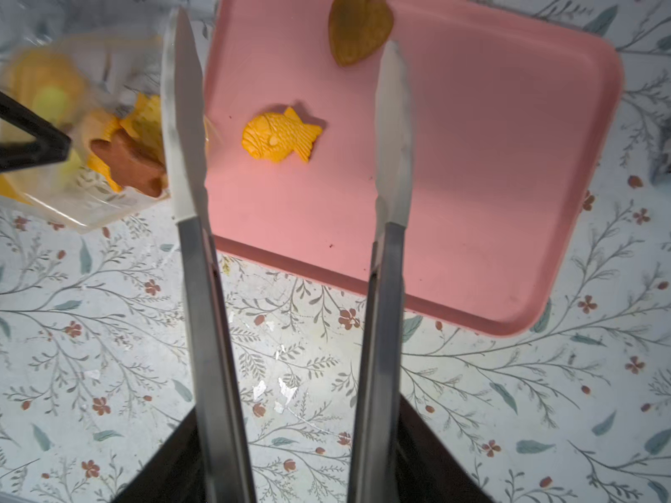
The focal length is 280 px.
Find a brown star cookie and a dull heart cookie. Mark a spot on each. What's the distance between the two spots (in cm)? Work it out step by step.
Brown star cookie: pixel (135, 170), depth: about 19.5 cm
Dull heart cookie: pixel (362, 19), depth: about 21.3 cm
Offset across the image: about 19.5 cm
Depth offset = 21.3 - 19.5 = 1.8 cm
Total distance = sqrt(offset across the image^2 + depth offset^2) = sqrt(19.5^2 + 1.8^2) = 19.6 cm
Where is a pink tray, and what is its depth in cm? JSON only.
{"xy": [518, 82], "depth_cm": 21.9}
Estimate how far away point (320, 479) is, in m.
0.261
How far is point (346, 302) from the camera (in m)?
0.245
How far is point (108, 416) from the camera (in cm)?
27.0
